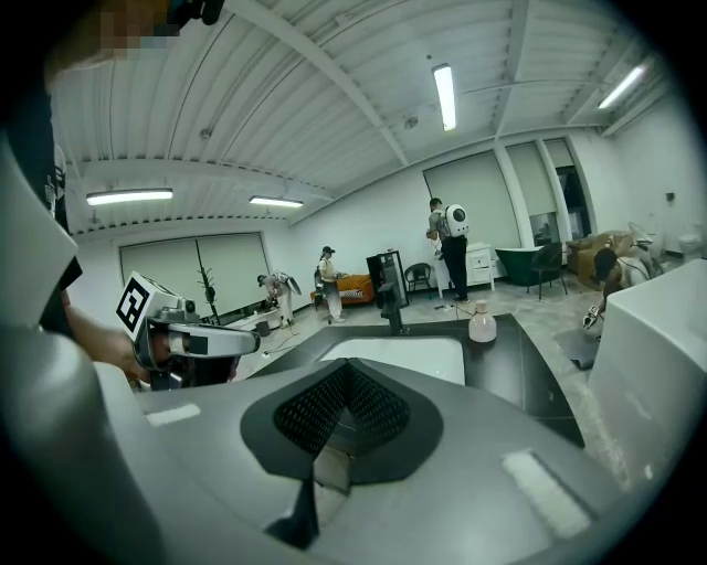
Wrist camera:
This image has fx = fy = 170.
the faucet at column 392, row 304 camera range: 57.0 centimetres
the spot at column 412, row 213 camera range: 324.1 centimetres
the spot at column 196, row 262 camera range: 291.2 centimetres
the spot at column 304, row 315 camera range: 429.6 centimetres
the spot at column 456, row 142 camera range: 226.8 centimetres
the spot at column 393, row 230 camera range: 350.5 centimetres
